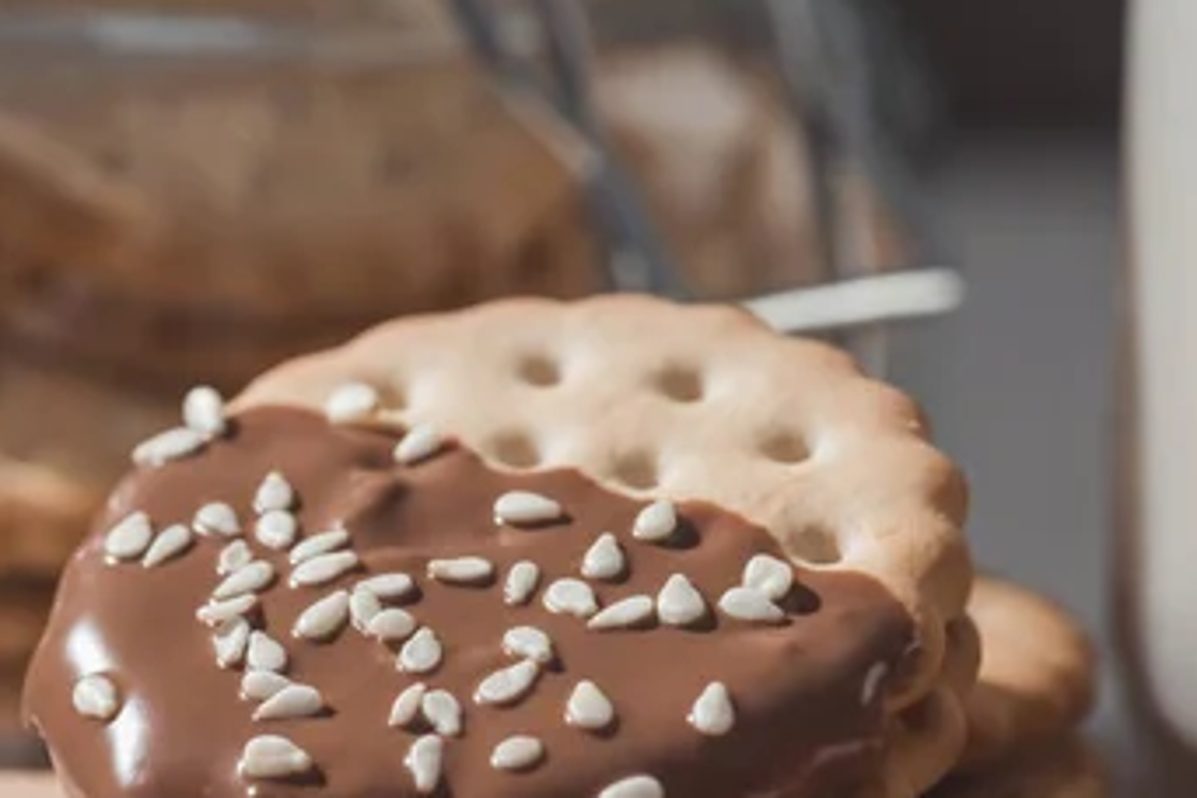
**Question:** Depth to the cookie with holes near x=509, y=656, please. No need to be exact. Tell me briefly.
**Answer:** The cookie with holes near x=509, y=656 sits about 24 cm away.

